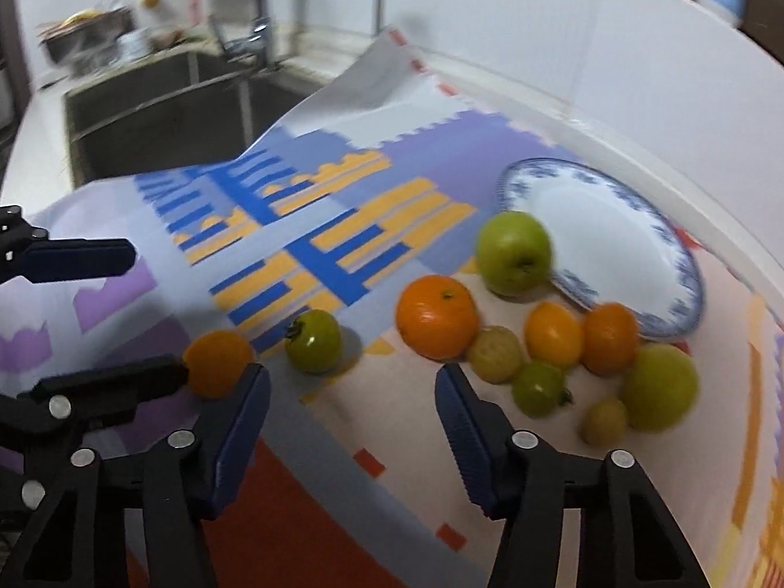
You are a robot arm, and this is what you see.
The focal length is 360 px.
[request] If the image were rotated a full 360 degrees, which side would the green apple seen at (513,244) be on, right or left?
[reply] Right.
[request] Taking error as where the robot ended minus where it should be, in image x increasing rightward: if it should be at the green apple but ended at the green tomato seen at (313,336), is the error negative or positive?
[reply] Negative.
[request] If the green tomato seen at (313,336) and the orange seen at (435,313) traded places, would the green tomato seen at (313,336) end up to the left or right of the orange seen at (435,313)?
[reply] Right.
[request] Is the plate seen at (619,249) neither left of the centre nor in the exact middle of the photo?
[reply] Yes.
[request] Does the plate seen at (619,249) appear somewhere other than right of the photo's centre?
[reply] No.
